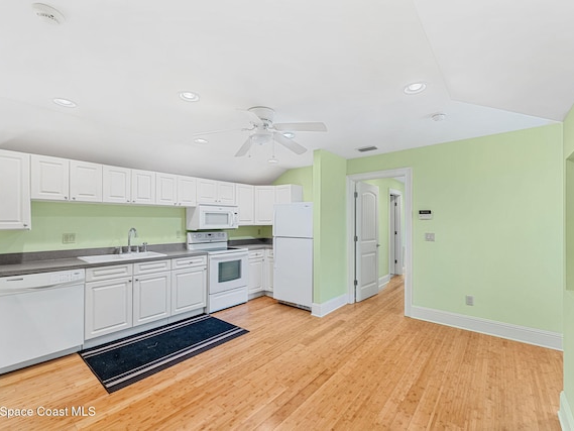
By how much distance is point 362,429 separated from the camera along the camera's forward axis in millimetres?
1850

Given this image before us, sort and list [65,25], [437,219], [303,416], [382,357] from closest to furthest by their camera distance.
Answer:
[65,25], [303,416], [382,357], [437,219]

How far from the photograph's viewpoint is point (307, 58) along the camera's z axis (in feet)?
5.92

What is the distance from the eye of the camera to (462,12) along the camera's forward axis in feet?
3.60

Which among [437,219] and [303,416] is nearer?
[303,416]

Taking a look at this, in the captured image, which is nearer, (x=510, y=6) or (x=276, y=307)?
(x=510, y=6)

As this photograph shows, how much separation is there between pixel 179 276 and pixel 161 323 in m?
0.65

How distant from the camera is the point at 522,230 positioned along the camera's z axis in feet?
10.6

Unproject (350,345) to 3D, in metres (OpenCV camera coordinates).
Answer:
(0.72, 1.49, 3.08)

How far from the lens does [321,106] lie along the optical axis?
2571 mm

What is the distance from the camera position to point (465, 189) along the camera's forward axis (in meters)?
3.59

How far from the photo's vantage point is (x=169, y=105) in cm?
253

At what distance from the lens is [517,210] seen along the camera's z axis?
3260mm

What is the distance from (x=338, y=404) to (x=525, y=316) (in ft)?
8.59

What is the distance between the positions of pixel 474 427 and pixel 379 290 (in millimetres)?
3597

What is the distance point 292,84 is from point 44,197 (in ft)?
9.73

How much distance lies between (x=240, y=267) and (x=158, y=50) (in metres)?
3.41

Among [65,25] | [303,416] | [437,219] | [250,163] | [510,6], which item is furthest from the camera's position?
[250,163]

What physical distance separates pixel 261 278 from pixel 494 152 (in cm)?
396

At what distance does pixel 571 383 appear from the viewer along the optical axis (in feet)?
5.95

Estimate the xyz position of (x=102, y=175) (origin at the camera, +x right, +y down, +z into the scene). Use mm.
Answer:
(-2355, -512, 3356)

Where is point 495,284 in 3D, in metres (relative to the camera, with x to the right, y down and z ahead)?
(2.58, 0.85, 3.38)
